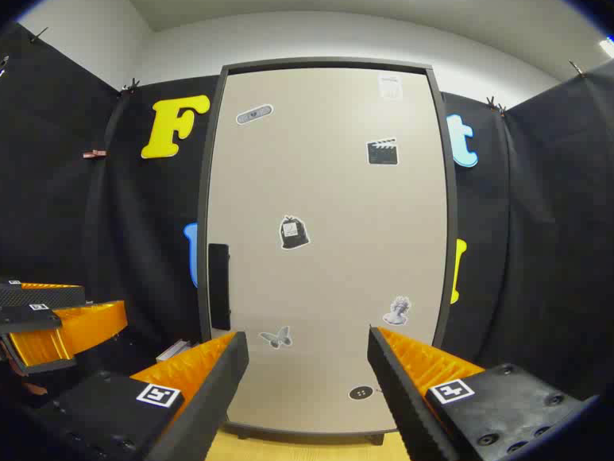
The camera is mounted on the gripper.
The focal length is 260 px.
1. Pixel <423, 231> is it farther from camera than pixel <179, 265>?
no
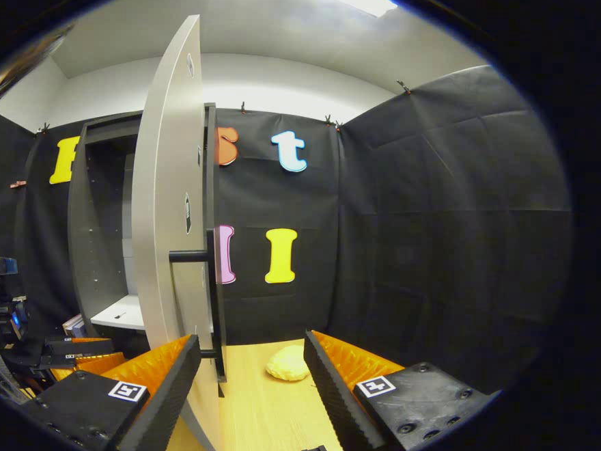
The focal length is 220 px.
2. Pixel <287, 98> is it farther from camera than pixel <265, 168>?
yes
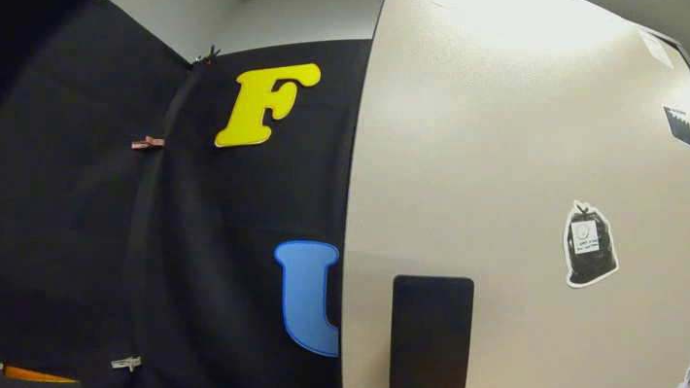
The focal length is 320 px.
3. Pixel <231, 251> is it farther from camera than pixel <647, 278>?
yes
